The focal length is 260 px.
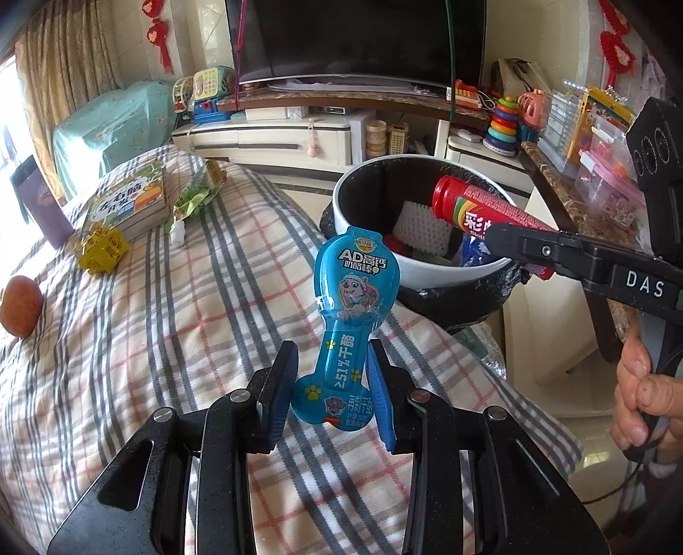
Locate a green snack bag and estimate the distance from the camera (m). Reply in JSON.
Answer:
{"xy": [198, 194], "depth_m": 0.273}

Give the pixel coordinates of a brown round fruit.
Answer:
[18, 305]

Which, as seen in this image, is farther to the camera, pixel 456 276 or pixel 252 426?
pixel 456 276

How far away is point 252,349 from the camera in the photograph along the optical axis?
0.574 feet

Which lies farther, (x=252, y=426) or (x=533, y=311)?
(x=533, y=311)

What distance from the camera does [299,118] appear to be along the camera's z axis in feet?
3.428

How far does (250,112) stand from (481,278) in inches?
51.56

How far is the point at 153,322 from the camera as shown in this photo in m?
0.191

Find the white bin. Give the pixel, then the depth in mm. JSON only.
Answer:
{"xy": [409, 266], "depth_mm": 186}

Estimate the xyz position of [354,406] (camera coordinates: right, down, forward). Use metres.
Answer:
(0.011, 0.053, 0.101)

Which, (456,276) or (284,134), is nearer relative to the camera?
(456,276)

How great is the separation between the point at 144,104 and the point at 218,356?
178.7cm

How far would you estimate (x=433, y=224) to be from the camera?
0.308 meters

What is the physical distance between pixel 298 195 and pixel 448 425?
1197mm

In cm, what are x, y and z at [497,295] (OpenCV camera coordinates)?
(13.9, 1.3, 18.4)

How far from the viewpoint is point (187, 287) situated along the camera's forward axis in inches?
8.36

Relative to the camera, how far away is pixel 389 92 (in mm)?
871

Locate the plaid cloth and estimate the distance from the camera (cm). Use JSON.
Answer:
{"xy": [170, 320], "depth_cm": 19.1}

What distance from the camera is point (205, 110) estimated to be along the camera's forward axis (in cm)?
115.8

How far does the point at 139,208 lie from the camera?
27.0 centimetres

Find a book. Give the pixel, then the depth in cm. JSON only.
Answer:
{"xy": [127, 200], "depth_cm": 29.6}

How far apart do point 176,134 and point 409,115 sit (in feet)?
4.432

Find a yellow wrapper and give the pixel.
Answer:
(102,247)
